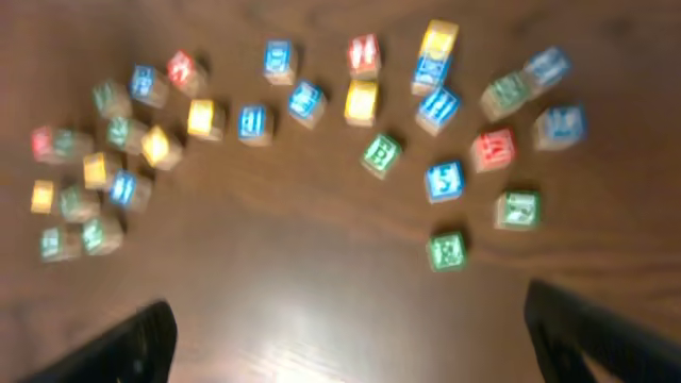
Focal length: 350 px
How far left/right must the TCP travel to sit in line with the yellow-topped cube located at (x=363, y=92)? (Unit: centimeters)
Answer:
2.6 right
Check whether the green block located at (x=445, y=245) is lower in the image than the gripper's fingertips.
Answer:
no
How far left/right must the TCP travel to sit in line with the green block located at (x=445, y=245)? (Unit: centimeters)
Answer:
10.3 right
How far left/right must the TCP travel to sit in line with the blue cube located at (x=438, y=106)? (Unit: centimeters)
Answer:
10.1 right
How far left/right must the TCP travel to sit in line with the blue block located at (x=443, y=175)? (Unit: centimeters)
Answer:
10.3 right
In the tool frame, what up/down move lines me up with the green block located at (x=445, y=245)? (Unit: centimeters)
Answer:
11.7 down
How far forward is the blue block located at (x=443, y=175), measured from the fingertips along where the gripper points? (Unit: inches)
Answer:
9.7
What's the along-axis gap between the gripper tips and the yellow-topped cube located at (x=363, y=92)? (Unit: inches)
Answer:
12.0
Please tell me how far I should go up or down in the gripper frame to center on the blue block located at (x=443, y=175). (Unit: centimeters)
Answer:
5.7 down
